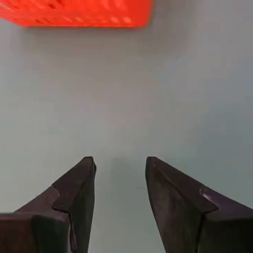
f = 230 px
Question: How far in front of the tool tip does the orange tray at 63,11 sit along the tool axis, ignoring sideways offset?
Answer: approx. 0.031 metres

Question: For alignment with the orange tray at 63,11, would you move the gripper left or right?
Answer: left

